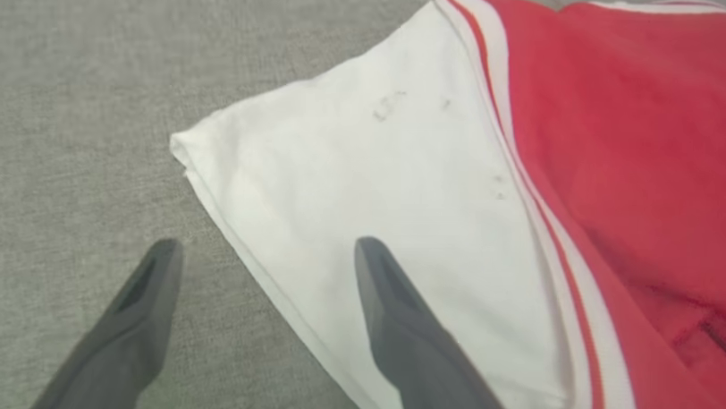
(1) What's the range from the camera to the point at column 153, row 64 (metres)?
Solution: ~0.164 m.
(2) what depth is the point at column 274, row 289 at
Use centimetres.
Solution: ~13.5 cm.
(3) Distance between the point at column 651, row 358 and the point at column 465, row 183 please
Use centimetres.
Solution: ~7.2 cm.
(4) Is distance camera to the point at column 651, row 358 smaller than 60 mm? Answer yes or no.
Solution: No.
